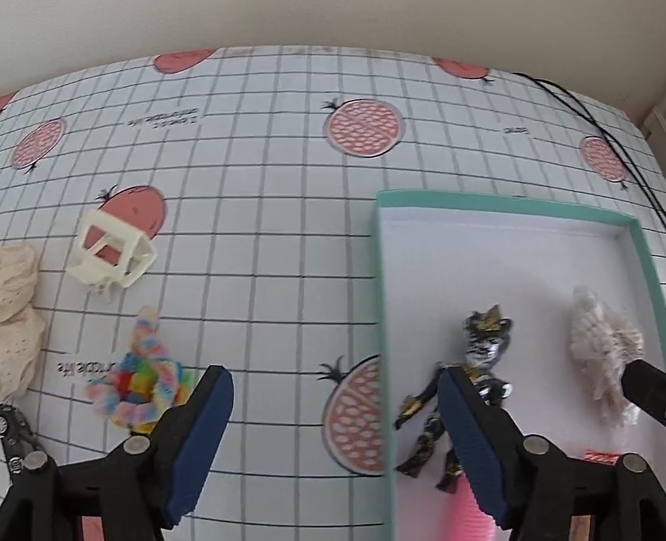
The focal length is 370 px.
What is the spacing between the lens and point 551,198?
25.2cm

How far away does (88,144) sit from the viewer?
248 millimetres

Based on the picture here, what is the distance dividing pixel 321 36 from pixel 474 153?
20.0 cm

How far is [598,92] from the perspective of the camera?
0.370m

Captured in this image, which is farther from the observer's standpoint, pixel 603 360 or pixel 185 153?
pixel 185 153

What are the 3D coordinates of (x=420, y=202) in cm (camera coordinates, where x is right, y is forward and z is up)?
(5.4, 22.3, 4.3)

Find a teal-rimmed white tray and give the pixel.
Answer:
(645, 249)

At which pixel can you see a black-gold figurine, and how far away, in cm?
(485, 345), 18.0 cm

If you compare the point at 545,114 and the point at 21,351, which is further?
the point at 545,114

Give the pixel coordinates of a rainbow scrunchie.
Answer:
[136, 380]

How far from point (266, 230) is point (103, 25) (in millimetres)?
298

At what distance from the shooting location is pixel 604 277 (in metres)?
0.221

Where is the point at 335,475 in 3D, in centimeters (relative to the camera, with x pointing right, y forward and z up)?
(0.2, 16.8, -10.5)

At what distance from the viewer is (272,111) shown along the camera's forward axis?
0.878 ft

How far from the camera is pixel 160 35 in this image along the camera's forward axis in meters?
0.285

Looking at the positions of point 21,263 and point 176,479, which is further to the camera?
point 21,263

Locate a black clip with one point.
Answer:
(15,434)

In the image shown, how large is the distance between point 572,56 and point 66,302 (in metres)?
0.575

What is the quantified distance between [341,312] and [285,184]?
9.6cm

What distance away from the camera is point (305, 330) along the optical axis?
0.197 metres

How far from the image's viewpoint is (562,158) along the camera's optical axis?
0.273m
